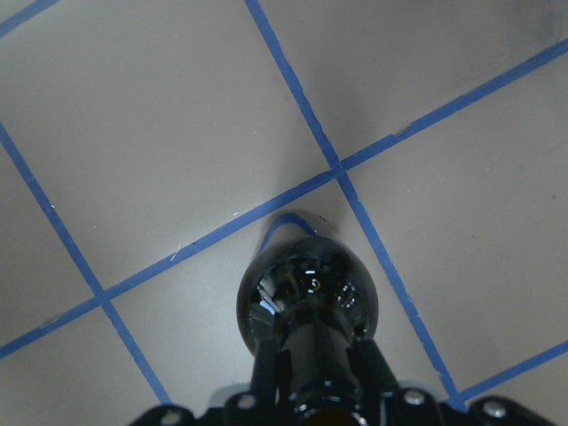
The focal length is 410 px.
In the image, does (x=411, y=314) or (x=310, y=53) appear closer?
(x=310, y=53)

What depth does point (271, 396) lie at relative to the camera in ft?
0.370

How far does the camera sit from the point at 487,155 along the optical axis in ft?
1.137

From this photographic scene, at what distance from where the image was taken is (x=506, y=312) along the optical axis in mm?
366

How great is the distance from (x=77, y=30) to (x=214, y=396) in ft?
1.128

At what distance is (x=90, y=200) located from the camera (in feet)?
1.183

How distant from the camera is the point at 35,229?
1.198 ft

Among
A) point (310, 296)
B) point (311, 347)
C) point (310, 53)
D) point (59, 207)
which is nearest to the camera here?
point (311, 347)

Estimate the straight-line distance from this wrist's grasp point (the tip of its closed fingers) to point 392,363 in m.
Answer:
0.244

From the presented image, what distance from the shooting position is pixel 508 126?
34.3 centimetres

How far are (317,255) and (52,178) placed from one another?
27.4 cm

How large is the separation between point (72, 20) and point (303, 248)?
28.9 cm

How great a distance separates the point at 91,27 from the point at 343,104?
21.9 cm

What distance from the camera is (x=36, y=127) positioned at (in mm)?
352

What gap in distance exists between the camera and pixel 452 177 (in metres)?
0.350

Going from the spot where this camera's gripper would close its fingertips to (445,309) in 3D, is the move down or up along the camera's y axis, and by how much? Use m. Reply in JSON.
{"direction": "down", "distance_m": 0.028}

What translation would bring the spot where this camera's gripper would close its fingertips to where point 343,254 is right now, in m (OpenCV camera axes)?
(0.017, -0.037, 0.053)

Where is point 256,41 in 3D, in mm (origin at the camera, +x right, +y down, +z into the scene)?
(-27, -139, 338)

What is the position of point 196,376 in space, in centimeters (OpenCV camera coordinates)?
(-8.6, 15.5, 38.2)

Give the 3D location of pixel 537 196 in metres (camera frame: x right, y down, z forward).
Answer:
(0.212, -0.012, 0.350)

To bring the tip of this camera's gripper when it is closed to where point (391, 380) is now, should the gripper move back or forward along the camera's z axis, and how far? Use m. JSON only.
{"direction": "back", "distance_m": 0.036}

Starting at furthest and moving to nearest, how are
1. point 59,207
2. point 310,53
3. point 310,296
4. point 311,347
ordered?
point 59,207, point 310,53, point 310,296, point 311,347

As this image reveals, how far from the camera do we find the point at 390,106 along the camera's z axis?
34.3cm

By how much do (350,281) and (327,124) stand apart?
178 mm

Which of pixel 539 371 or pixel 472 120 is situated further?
pixel 539 371

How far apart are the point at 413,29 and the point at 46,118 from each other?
1.041ft

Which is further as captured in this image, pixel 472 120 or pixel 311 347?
pixel 472 120
